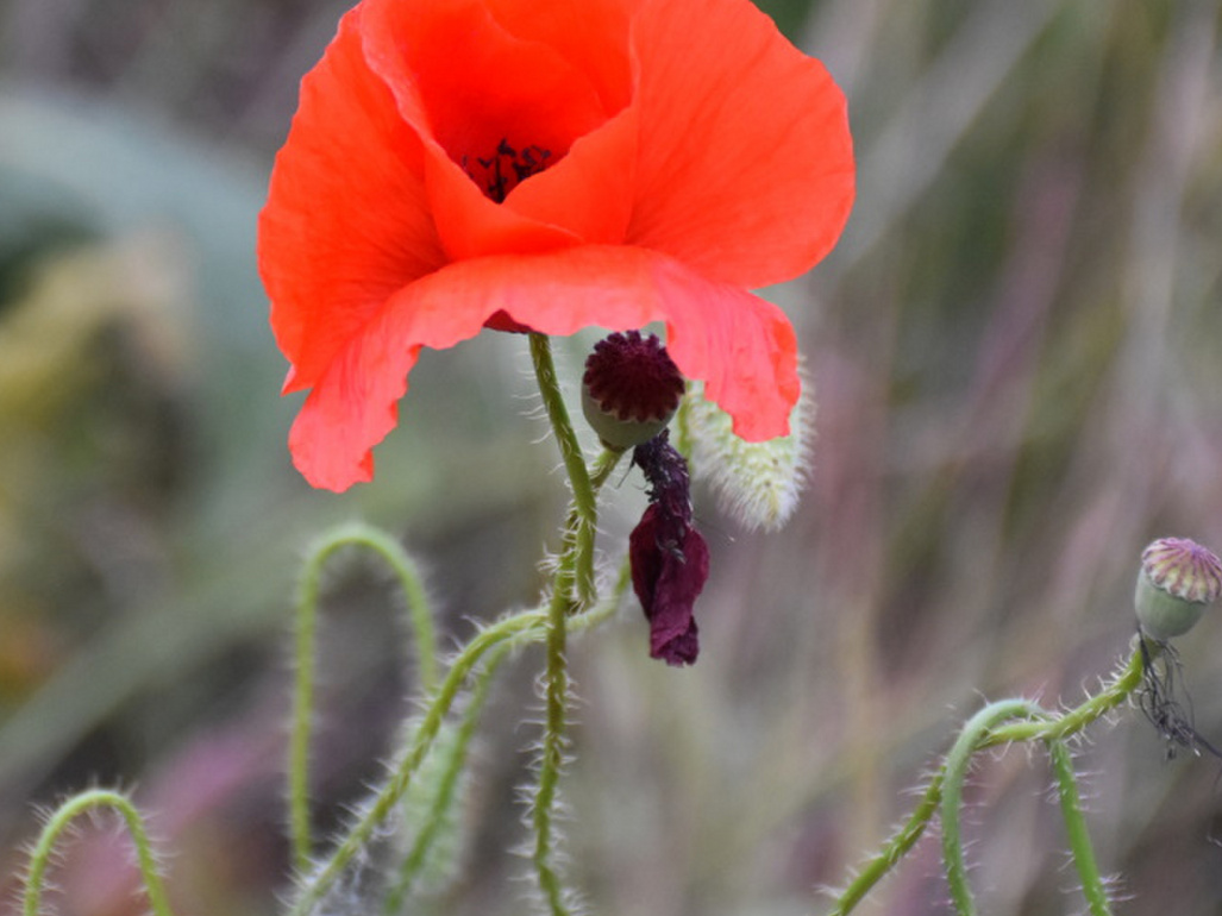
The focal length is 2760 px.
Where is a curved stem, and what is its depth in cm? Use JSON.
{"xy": [332, 874], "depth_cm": 26.0}
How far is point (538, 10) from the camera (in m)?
0.25
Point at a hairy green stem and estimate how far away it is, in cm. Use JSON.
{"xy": [558, 752], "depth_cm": 26.0}
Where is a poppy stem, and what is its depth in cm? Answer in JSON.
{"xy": [862, 893], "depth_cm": 25.0}
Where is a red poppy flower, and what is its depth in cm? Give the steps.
Location: (549, 183)
Edges: (257, 257), (840, 104)
Size in the image = √((840 - 257)² + (257 - 104)²) = 603 px
Actual size ≈ 5.3 cm
Distance from the camera = focal length · actual size / size in the image = 2760 · 5.3 / 603 = 24.3 cm
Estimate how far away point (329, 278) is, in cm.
24.4
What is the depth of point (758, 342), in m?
0.23
